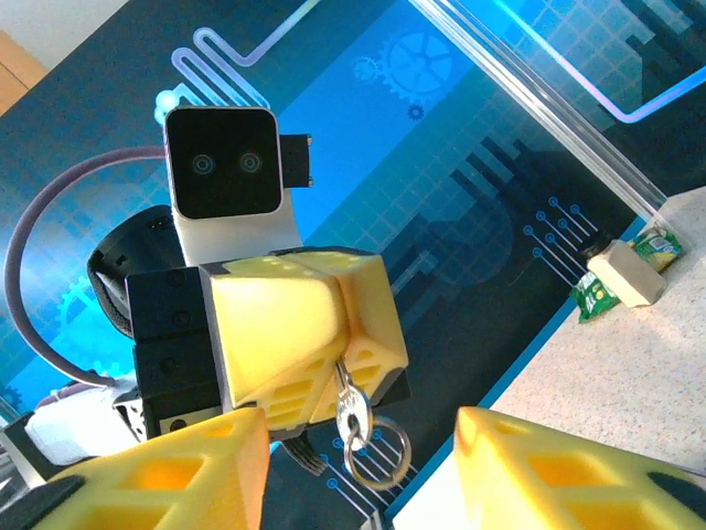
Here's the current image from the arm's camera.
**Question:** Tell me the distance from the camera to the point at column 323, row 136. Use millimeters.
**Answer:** 776 mm

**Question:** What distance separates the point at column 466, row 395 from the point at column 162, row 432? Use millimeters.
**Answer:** 681 mm

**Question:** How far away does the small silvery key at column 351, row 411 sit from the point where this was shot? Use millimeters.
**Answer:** 99 mm

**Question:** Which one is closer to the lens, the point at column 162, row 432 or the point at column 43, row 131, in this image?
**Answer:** The point at column 162, row 432

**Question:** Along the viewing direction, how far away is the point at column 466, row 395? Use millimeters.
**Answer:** 759 mm

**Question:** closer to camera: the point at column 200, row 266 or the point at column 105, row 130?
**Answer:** The point at column 200, row 266

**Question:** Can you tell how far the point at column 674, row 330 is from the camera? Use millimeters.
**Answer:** 474 mm

